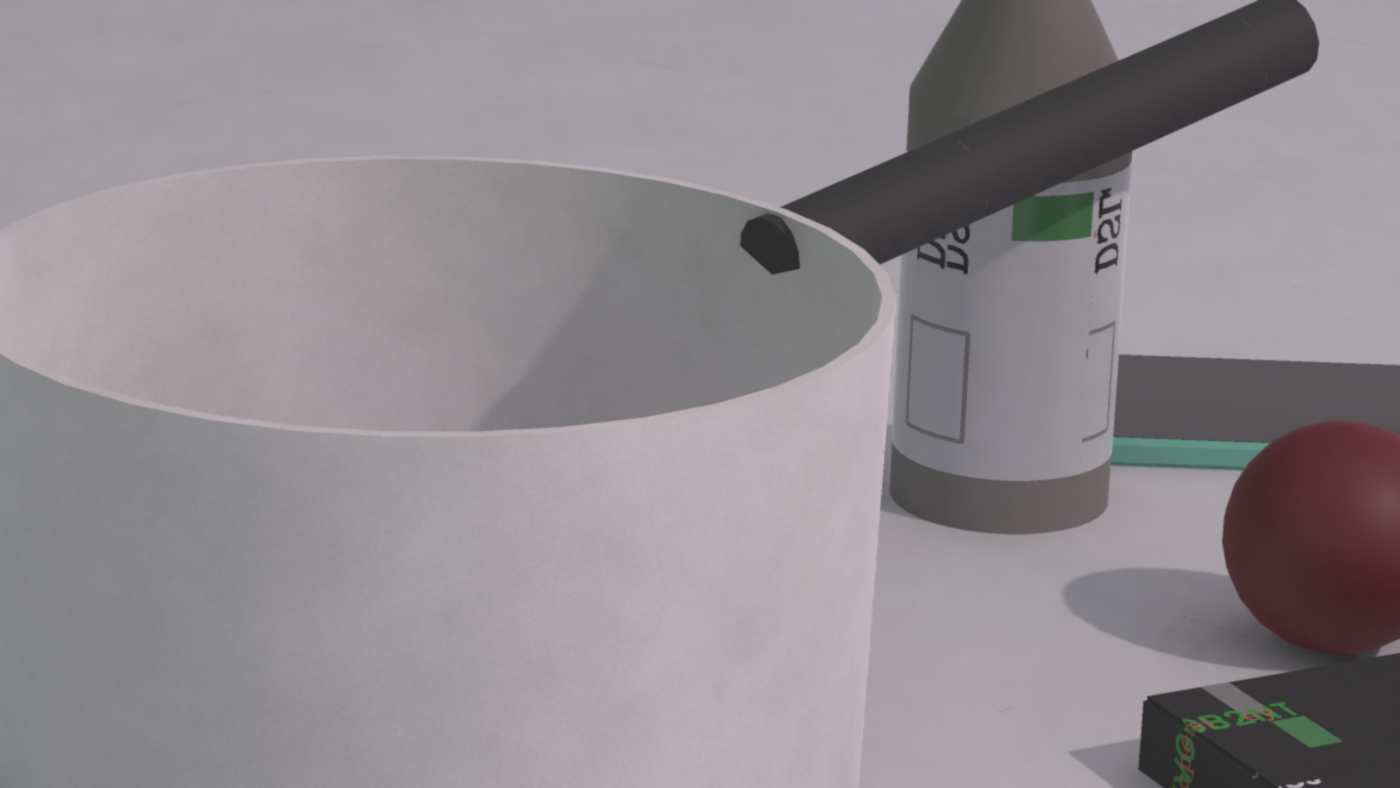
So how far is the pot at <499, 544> from the spot at pixel <797, 189>?
a. 97 centimetres
b. 258 centimetres
c. 158 centimetres
d. 60 centimetres
d. 60 centimetres
From this vantage point, how far off is the pot at <499, 544>?
a. 355 centimetres
b. 163 centimetres
c. 75 centimetres
c. 75 centimetres
Estimate how far the ball at <1320, 537> lies from the spot at pixel <699, 624> in the physical scene.
a. 39 centimetres
b. 21 centimetres
b. 21 centimetres
Compute the depth of the spot at pixel <382, 384> in camera coordinates.
a. 21 centimetres
b. 94 centimetres
c. 34 centimetres
d. 57 centimetres
b. 94 centimetres
Quick one: depth of the spot at pixel <1080, 517>?
a. 61 centimetres
b. 103 centimetres
b. 103 centimetres
i need the depth for the ball at <1320, 537>
a. 63 centimetres
b. 92 centimetres
b. 92 centimetres
Determine whether the spot at pixel <1193, 392> is positioned farther from the camera than the spot at pixel <699, 624>.
a. Yes
b. No
a. Yes
Is the spot at pixel <797, 189> at less than 200 centimetres from the camera?
a. No
b. Yes
b. Yes
